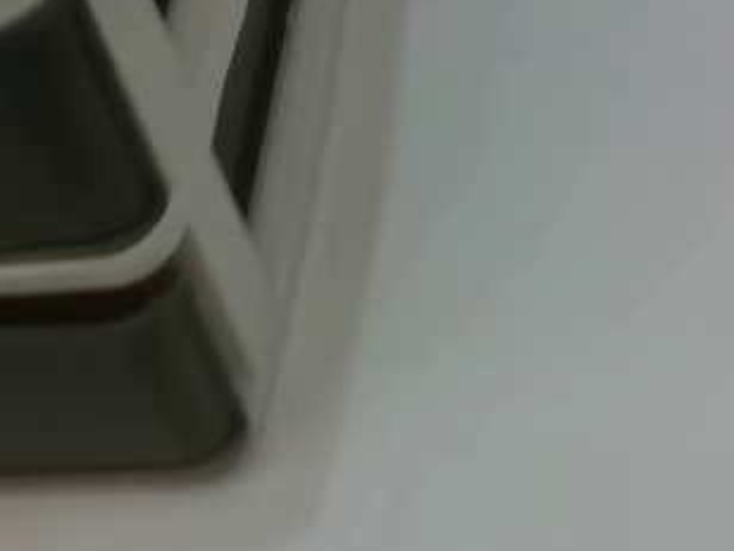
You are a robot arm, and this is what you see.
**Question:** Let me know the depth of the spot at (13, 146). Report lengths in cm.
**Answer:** 35.0 centimetres

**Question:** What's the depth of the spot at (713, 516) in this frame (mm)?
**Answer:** 430 millimetres

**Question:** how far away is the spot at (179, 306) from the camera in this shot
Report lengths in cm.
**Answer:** 40.6 centimetres

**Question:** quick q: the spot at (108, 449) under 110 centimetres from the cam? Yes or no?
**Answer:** yes

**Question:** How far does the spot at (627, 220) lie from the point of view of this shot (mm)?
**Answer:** 504 millimetres

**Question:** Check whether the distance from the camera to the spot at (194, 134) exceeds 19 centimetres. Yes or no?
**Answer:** yes

